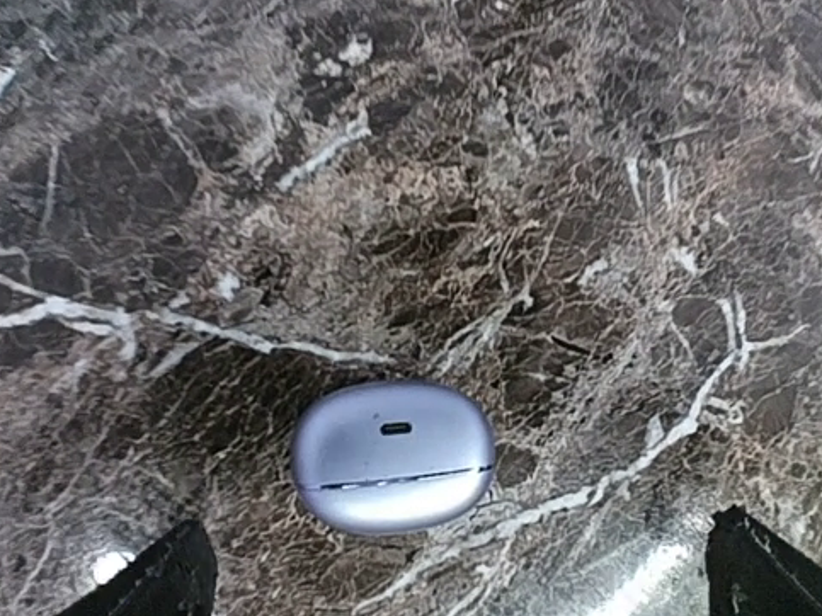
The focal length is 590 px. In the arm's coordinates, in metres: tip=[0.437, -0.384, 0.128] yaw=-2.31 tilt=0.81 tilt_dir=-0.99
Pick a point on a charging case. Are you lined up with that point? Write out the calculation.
Charging case: pixel (390, 456)
Spot straight below the gripper: (402, 517)
Error right in the image ≈ -0.003 m
Error up in the image ≈ 0.019 m
Image right, in the arm's axes = (cos(yaw), sin(yaw)) = (cos(-2.31), sin(-2.31)) = (-0.674, -0.739)
Image up, in the arm's axes = (-sin(yaw), cos(yaw)) = (0.739, -0.674)
Move = error right × image right + error up × image up = -0.003 × (-0.674, -0.739) + 0.019 × (0.739, -0.674) = (0.016, -0.011) m
Target = tip + move = (0.437, -0.384) + (0.016, -0.011) = (0.453, -0.395) m
Distance to move = √(0.016² + (-0.011)²) = 0.019 m
Lined up (within 0.02 m)? 0.019 < 0.02, so yes
